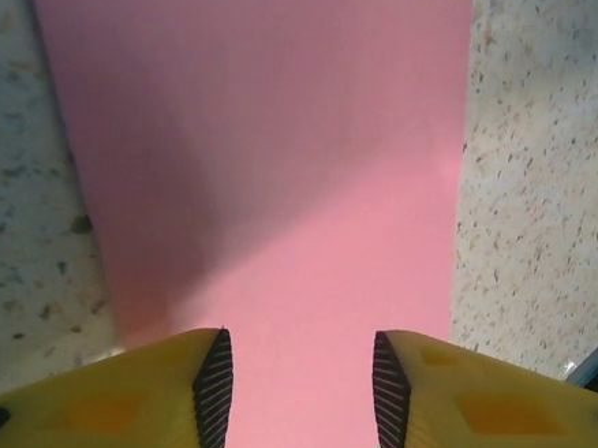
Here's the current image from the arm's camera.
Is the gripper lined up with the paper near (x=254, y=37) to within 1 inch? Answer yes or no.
no
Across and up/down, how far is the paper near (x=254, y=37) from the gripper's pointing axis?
left by 0.9 centimeters and up by 4.9 centimeters
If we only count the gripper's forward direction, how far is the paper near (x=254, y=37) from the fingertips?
2.5 centimeters
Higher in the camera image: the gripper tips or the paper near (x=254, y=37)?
the paper near (x=254, y=37)
